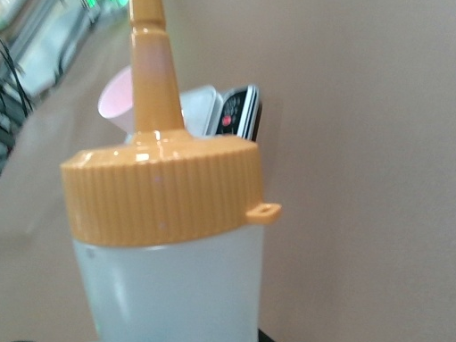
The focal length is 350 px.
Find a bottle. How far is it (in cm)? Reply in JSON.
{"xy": [168, 212], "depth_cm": 8.3}
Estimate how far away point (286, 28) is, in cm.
48.7
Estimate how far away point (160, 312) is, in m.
0.09
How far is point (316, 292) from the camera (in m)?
0.29
